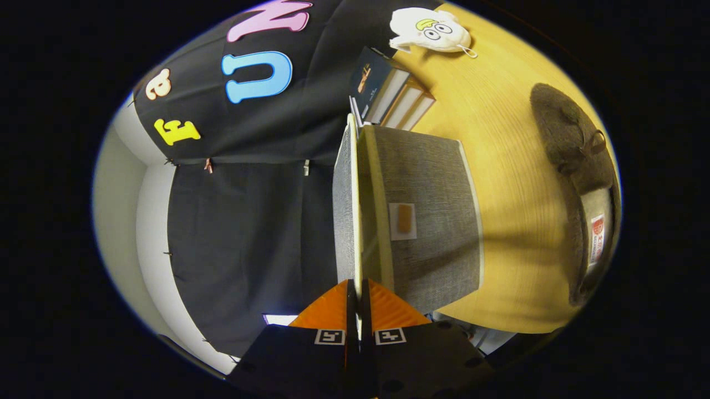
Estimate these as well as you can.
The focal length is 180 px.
Give the range difference of the spot at x=319, y=240 relative to the grey fabric box @ x=427, y=221. Measure in mm.
Answer: Approx. 856 millimetres.
Which is the closer of the two, the spot at x=259, y=167 or the yellow wood bench @ x=510, y=166?
Answer: The yellow wood bench @ x=510, y=166.
the depth at the spot at x=301, y=181? Measure in mm.
Answer: Approx. 1097 millimetres.
Work out how far the spot at x=303, y=259 is from the camera's viewpoint. Measure in mm.
Answer: Approx. 988 millimetres.
Could you estimate how far the spot at x=326, y=255 is from the camera? Measure in mm.
Answer: Approx. 1029 millimetres.
